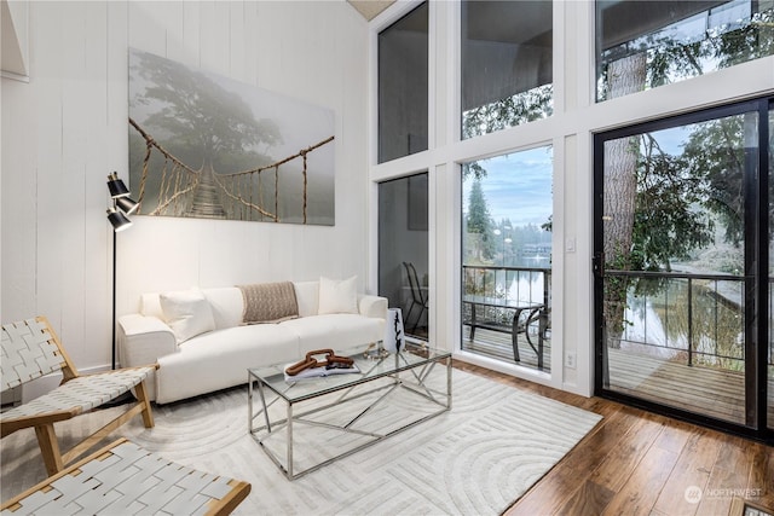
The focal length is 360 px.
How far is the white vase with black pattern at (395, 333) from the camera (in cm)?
246.7
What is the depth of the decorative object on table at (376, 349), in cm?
250.2
